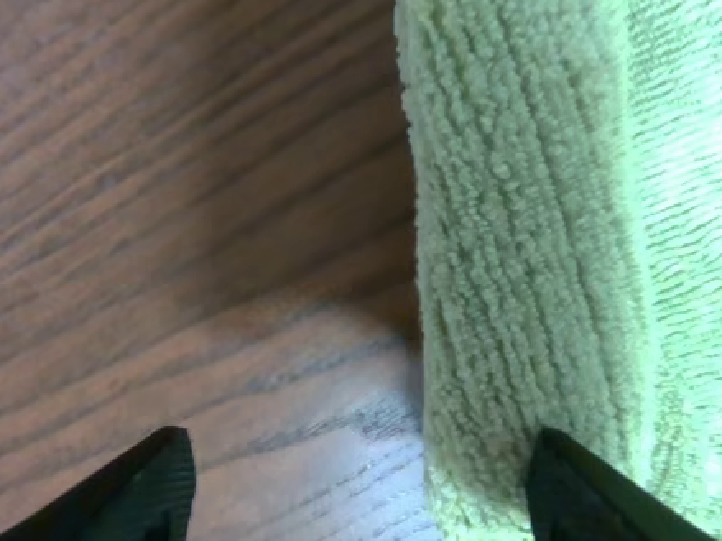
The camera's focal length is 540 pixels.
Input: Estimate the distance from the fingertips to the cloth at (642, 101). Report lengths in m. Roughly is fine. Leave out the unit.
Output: 0.09
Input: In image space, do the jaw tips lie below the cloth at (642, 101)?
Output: yes
